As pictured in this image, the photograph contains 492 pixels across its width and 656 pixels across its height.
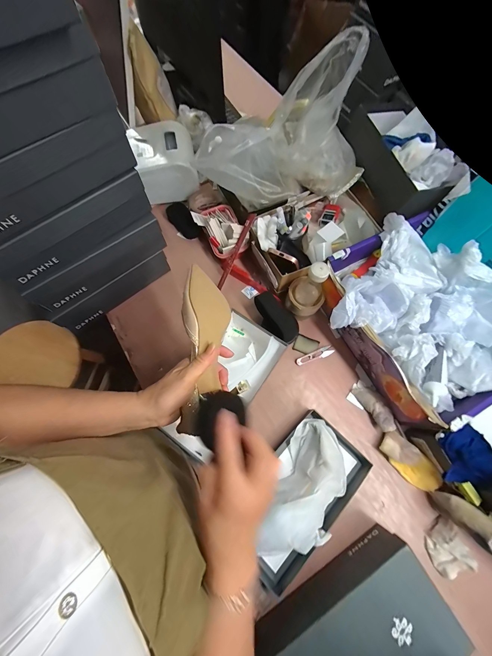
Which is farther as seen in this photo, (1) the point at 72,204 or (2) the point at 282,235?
(2) the point at 282,235

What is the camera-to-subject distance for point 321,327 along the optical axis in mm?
666

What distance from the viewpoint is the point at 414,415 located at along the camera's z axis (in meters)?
0.50

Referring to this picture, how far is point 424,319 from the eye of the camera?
50.1cm

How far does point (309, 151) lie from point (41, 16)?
1.568 ft

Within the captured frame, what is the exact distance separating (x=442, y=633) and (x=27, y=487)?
2.012ft

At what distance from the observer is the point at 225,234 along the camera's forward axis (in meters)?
0.67

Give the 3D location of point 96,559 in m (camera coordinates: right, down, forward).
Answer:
(-0.114, 0.177, 0.191)

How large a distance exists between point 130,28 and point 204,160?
336 millimetres

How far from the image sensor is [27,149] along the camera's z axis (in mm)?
336

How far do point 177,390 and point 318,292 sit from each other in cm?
40.1

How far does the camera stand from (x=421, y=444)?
52.9 centimetres

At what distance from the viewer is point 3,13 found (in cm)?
27.8

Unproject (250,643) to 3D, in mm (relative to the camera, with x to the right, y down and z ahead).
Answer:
(5, 318, 252)

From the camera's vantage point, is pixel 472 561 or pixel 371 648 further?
pixel 472 561

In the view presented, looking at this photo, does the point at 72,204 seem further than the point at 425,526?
No

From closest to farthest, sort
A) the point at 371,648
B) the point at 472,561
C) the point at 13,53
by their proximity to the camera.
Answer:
the point at 13,53 → the point at 371,648 → the point at 472,561

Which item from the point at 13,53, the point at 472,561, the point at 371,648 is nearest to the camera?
the point at 13,53

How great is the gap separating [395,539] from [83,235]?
0.80m

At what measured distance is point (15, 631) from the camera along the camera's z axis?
0.458ft

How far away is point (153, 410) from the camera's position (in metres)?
0.30

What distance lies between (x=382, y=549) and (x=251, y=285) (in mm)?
620

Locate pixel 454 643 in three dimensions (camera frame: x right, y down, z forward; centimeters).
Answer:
(31.6, 47.8, 37.9)
